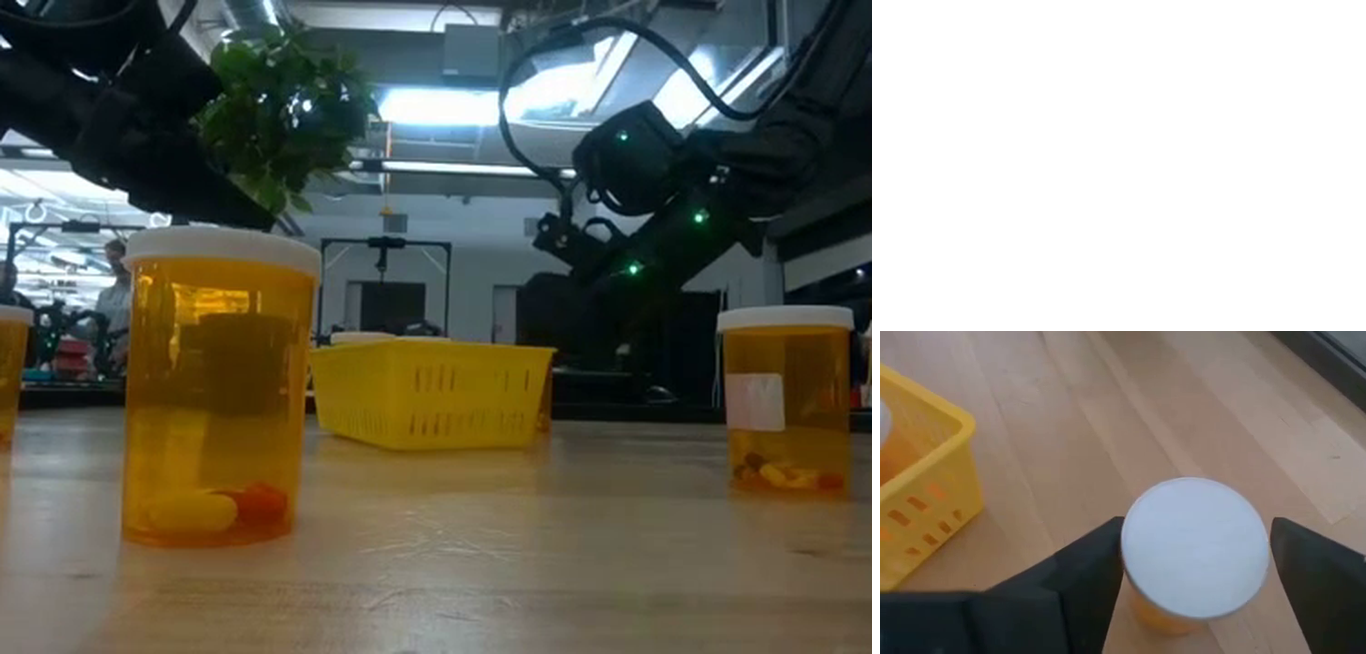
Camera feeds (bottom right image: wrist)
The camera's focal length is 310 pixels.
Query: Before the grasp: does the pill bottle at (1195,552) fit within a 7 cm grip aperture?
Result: yep
